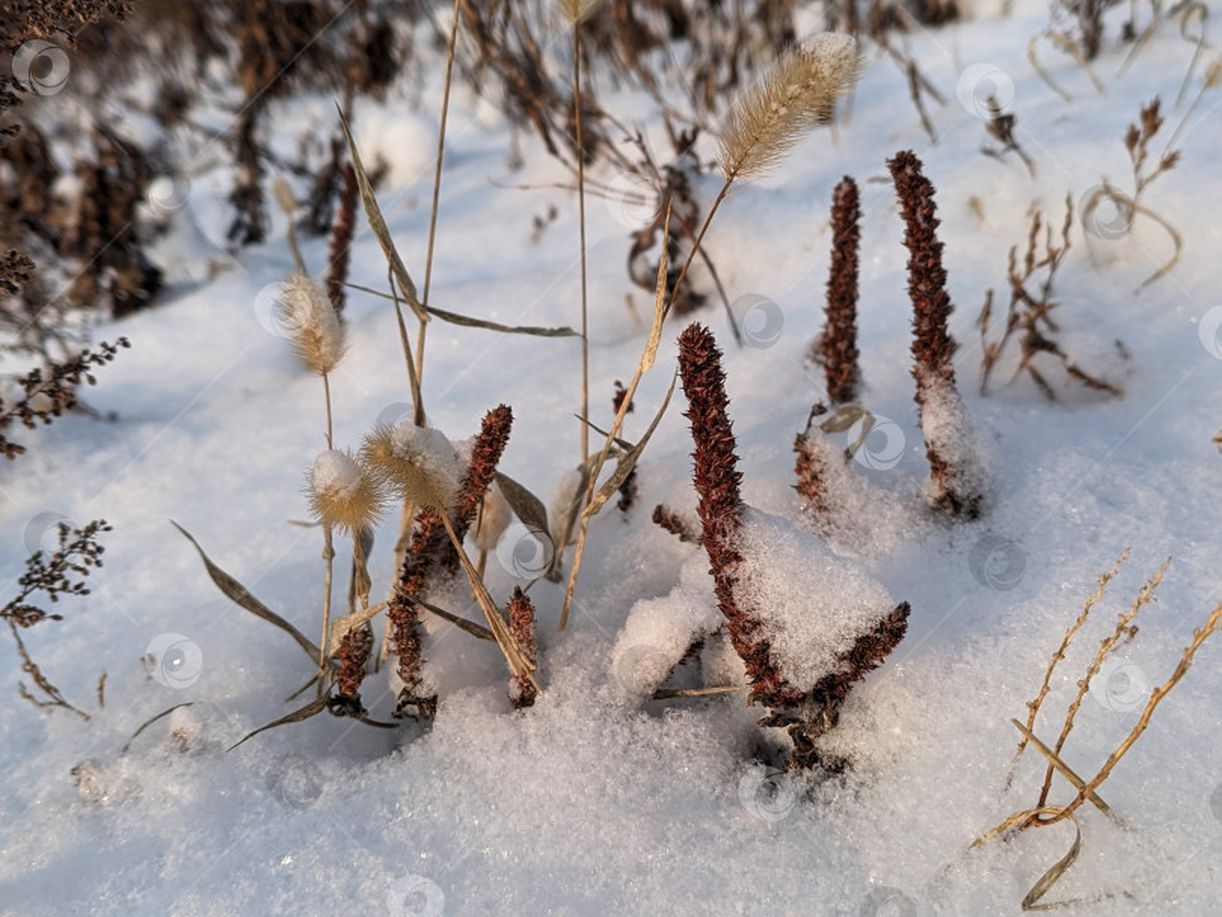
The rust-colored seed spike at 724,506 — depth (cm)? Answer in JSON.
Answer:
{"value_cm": 28.4}
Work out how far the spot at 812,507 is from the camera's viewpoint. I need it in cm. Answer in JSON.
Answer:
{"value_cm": 34.3}
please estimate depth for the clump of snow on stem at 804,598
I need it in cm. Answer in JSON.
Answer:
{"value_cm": 29.3}
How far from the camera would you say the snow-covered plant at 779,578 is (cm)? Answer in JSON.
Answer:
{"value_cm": 29.3}
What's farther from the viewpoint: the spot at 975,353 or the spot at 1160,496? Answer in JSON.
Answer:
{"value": "spot at 975,353"}
